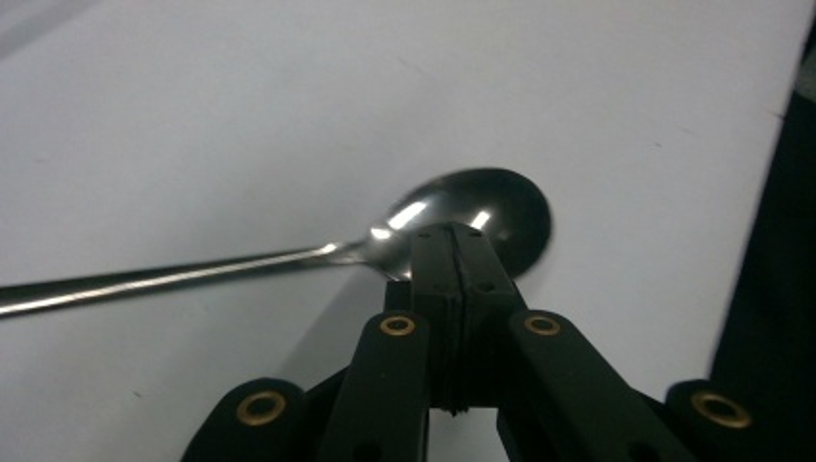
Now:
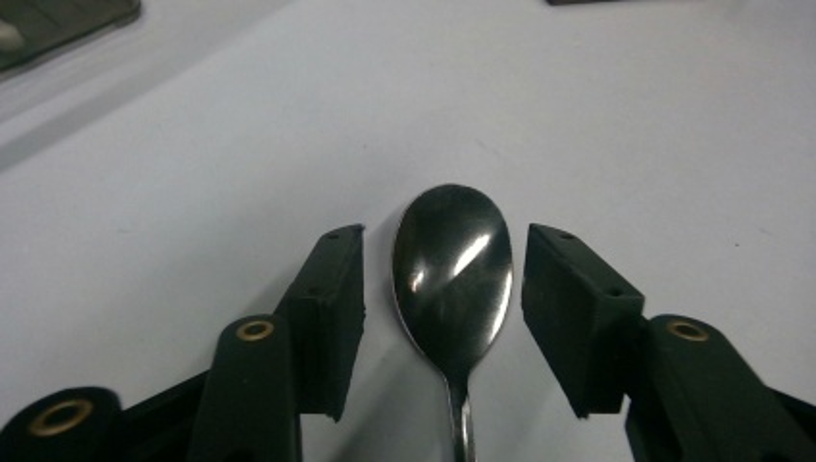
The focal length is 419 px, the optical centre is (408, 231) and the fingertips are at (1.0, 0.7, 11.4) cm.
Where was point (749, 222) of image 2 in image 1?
[672, 123]
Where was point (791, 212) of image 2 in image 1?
[715, 111]
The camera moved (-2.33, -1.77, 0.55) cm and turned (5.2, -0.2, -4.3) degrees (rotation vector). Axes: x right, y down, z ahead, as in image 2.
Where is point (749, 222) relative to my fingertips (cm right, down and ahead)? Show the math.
Match in image 1: (672, 123)
Lens distortion: small
Without the rotation = (672, 123) rotated by (-5.2, 0.2, 4.3) degrees = (675, 182)
Disparity in x = 675 - 749 = -74 px
Pixels from centre = 675 - 408 = 267 px
Depth = (focal length * move right - pixels from centre * move ahead) / disparity = (419 * (-2.33) - 267 * 0.55) / (-74) = (-976.27 - 146.85) / (-74) = -1123.12 / (-74) = 15.2 cm
Right of the camera = (x - centre x) * depth / focal length = (749 - 408) * 15.2 / 419 = 12.4 cm
Down from the camera = (y - centre y) * depth / focal length = (222 - 231) * 15.2 / 419 = -0.3 cm
From the fingertips = (right, down, depth) - fingertips = (12.4, -0.3, 15.2) - (1.0, 0.7, 11.4) = (11.4, -1.0, 3.8) cm
Is that point where the fingertips would close? no
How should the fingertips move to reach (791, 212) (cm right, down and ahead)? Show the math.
Match in image 1: (715, 111)
Lens distortion: small
Without the rotation = (715, 111) rotated by (-5.2, 0.2, 4.3) degrees = (718, 174)
Disparity in x = 718 - 791 = -73 px
Pixels from centre = 718 - 408 = 310 px
Depth = (focal length * move right - pixels from centre * move ahead) / disparity = (419 * (-2.33) - 310 * 0.55) / (-73) = (-976.27 - 170.5) / (-73) = -1146.77 / (-73) = 15.7 cm
Right of the camera ~ 14.5 cm
Down from the camera ~ -0.7 cm
From the fingertips = (right, down, depth) - fingertips = (14.5, -0.7, 15.7) - (1.0, 0.7, 11.4) = (13.5, -1.4, 4.3) cm
Is that point where the fingertips would close? no
